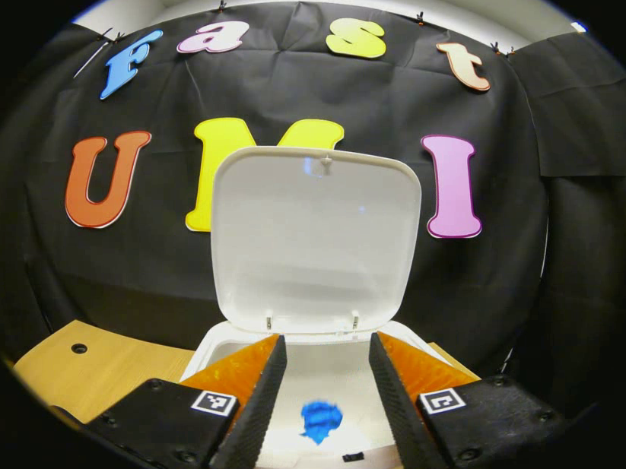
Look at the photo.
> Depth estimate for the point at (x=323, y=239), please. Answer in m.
Approximately 0.206 m.
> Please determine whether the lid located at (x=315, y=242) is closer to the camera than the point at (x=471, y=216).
Yep.
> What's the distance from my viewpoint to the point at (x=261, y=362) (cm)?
Approximately 10.7 cm.
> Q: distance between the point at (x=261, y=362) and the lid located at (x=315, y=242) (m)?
Approximately 0.123 m.
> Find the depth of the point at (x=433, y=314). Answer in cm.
Approximately 53.5 cm.
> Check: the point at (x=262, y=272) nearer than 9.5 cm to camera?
Nope.
